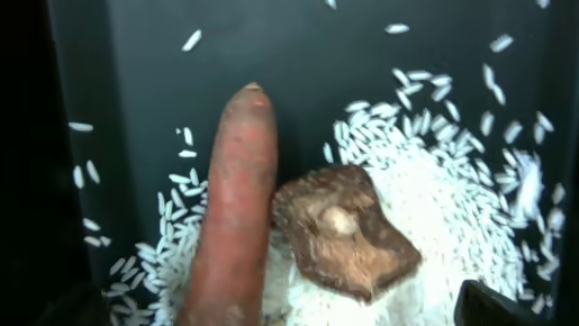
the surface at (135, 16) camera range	0.104 metres
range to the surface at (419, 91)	0.116 metres
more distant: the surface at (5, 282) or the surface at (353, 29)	the surface at (353, 29)
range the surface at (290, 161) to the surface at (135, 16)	0.062 metres
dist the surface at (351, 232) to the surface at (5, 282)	0.090 metres
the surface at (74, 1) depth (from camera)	0.101 metres
